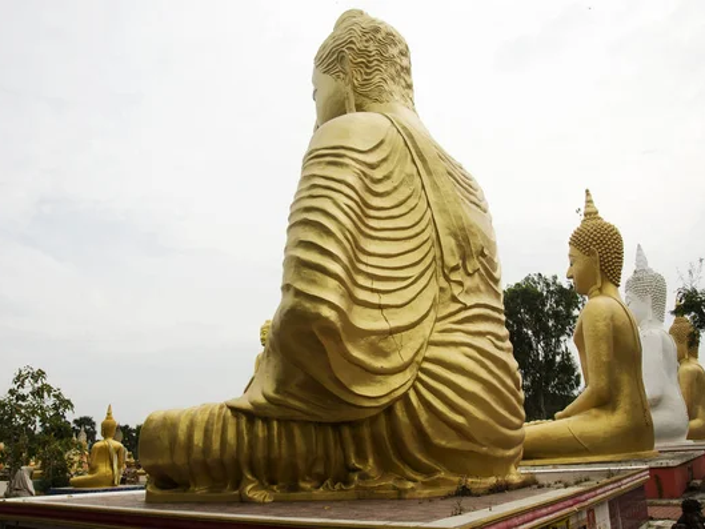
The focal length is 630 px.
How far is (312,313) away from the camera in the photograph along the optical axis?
3153mm

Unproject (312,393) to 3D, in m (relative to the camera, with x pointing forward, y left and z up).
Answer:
(3.38, 0.22, -0.69)

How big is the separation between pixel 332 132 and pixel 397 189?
55cm

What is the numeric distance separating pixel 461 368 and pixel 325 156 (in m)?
1.48

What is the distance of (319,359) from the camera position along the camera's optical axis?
3.25 m

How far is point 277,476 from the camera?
3.49m

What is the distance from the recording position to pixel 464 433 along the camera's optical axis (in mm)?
3472

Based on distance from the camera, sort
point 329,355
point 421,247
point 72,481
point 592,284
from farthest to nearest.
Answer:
point 72,481
point 592,284
point 421,247
point 329,355

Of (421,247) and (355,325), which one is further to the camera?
(421,247)

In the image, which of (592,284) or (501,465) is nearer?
(501,465)

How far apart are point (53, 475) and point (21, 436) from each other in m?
4.53

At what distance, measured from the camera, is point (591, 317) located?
703cm

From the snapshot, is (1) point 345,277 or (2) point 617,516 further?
(2) point 617,516

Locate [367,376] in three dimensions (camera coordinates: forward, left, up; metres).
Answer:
(3.35, -0.08, -0.60)

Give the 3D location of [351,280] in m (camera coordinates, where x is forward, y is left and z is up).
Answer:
(3.41, 0.01, -0.09)

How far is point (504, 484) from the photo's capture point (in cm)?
359

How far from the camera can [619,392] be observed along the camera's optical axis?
263 inches

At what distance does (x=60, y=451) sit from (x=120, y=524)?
8.18 meters

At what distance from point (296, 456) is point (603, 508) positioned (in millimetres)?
1858

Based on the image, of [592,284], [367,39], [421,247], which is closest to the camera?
[421,247]

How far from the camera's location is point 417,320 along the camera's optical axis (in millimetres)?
3654

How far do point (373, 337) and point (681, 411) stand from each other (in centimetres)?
847

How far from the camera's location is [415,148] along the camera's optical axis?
4.27 meters
